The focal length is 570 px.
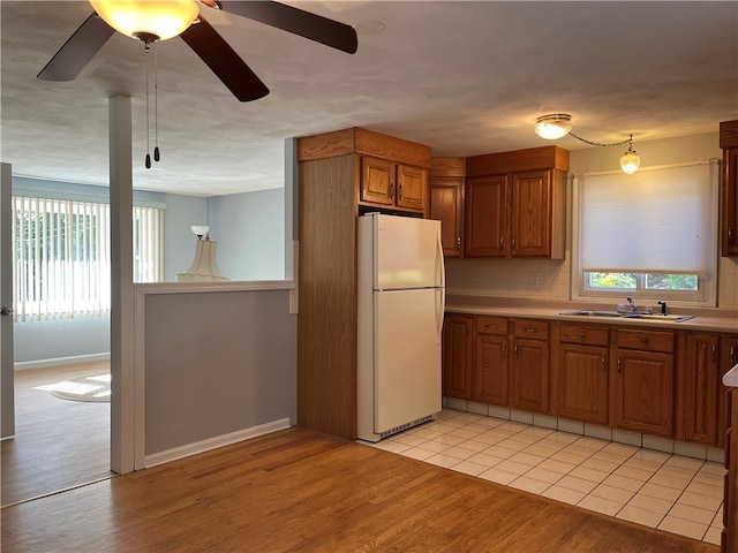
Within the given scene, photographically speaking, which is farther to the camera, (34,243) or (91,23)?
(34,243)

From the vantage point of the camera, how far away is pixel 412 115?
3.64 metres

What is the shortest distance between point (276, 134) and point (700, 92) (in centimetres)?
274

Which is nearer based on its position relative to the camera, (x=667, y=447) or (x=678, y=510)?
(x=678, y=510)

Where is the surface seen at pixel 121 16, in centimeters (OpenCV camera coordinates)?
(-58, -61, 134)

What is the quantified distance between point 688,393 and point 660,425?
0.97ft

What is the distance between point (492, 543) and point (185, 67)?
266cm

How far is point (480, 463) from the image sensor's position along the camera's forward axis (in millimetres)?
3564

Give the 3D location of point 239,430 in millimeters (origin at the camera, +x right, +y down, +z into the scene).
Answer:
(-919, 1091, 4020)

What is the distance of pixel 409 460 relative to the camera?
3.63 meters

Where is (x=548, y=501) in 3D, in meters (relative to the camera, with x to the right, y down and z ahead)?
(0.94, 1.19, 2.98)

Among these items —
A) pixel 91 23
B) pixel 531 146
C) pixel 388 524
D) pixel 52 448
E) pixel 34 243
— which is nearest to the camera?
pixel 91 23

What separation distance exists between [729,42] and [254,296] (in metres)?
3.13

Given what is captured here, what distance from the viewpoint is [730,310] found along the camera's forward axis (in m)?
3.99

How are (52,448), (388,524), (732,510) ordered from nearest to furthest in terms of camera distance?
(732,510), (388,524), (52,448)

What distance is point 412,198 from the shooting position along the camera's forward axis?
4480mm

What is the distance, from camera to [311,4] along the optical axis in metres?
2.11

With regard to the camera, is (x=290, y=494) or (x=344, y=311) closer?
(x=290, y=494)

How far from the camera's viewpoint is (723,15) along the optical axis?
2.15 m

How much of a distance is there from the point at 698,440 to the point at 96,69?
4.13 metres

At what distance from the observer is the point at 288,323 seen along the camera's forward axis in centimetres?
434

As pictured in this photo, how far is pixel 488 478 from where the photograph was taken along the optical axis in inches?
130

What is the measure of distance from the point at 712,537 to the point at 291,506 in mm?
2006
